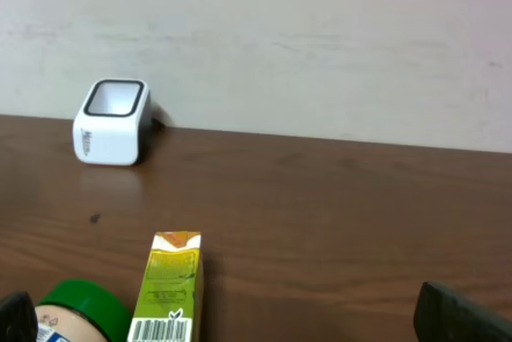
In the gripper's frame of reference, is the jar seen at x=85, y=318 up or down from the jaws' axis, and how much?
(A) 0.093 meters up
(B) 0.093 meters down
B
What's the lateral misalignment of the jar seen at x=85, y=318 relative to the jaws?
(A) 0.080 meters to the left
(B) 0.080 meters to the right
A
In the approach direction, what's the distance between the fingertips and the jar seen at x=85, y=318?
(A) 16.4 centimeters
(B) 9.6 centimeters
B
